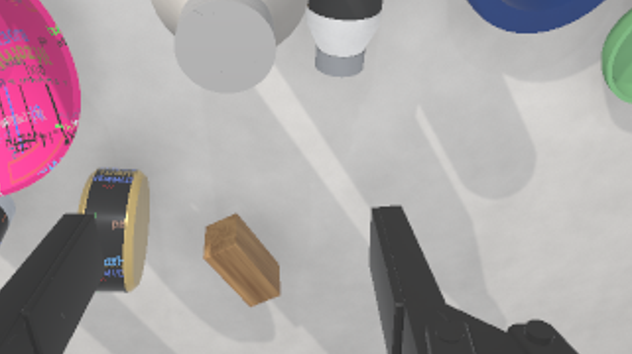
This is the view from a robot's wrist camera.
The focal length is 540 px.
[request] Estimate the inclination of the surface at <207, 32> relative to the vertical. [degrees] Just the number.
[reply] 90
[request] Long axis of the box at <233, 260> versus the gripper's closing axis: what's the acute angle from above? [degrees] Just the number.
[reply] 64
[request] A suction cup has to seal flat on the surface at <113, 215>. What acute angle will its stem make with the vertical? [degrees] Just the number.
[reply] 57
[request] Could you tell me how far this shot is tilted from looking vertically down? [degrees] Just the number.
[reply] 40
